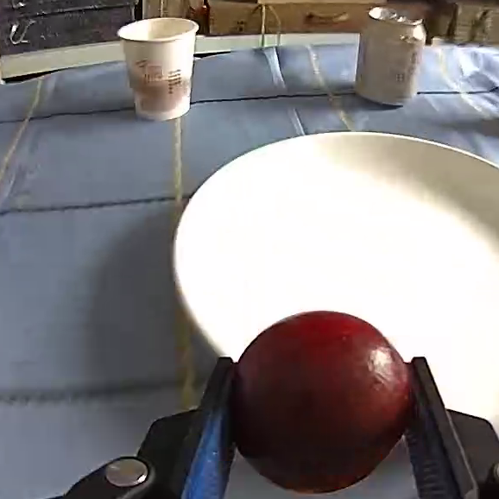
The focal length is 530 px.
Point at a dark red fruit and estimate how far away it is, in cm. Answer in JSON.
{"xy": [323, 412], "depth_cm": 9.9}
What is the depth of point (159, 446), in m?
0.090
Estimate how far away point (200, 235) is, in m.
0.297
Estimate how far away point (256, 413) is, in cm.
10.2
